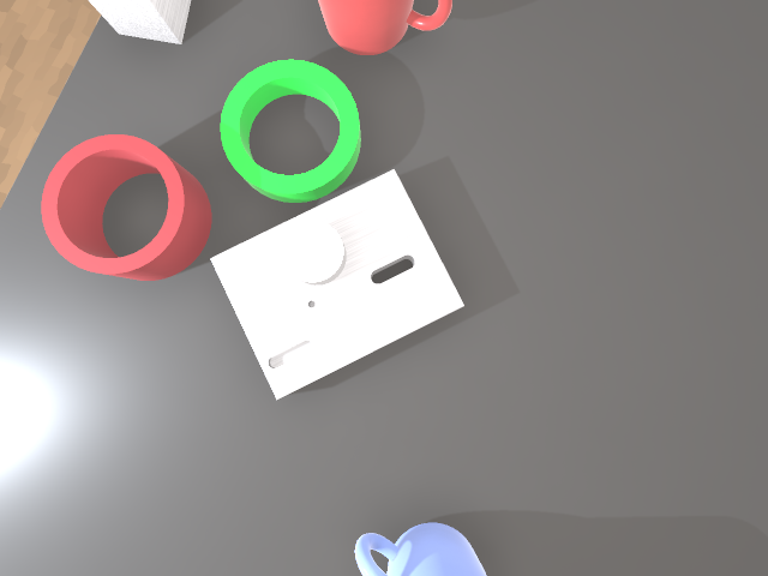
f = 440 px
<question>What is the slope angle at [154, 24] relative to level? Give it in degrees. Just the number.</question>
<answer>90</answer>
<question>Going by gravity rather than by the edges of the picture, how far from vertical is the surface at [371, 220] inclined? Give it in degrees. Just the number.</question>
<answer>90</answer>
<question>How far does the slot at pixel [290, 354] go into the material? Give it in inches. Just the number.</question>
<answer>0.2</answer>
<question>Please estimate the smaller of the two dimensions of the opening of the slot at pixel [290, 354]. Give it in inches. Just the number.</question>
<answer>0.3</answer>
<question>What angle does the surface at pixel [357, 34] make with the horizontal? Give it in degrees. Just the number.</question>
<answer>85</answer>
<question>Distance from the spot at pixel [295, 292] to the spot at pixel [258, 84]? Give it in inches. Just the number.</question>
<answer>6.3</answer>
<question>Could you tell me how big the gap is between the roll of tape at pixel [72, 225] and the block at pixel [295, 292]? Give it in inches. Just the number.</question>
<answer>0.7</answer>
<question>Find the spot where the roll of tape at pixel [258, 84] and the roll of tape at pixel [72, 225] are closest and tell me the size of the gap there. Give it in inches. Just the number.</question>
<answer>1.2</answer>
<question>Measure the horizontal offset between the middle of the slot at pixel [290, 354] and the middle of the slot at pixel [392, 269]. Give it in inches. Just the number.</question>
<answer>3.8</answer>
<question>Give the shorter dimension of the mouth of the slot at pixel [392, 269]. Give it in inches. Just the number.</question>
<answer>0.4</answer>
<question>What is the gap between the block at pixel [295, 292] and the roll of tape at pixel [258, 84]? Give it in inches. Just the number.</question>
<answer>0.4</answer>
